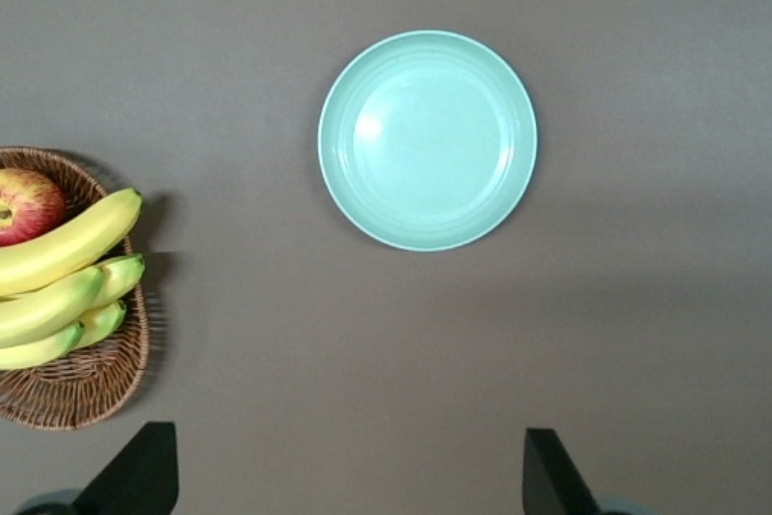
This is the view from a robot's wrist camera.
### Of the two sideways gaps around the apple, is the gap to the left border the larger one?
No

### If the ratio of the length of the apple to the length of the mint-green plate near x=430, y=121 were reported as greater than 1, would that be an error?
Yes

### If a camera's view just spans the apple, would the mint-green plate near x=430, y=121 at that same distance fit inside it too?
No

### Were the photo reflected across its vertical midline, where would the apple end up, left or right?
Right

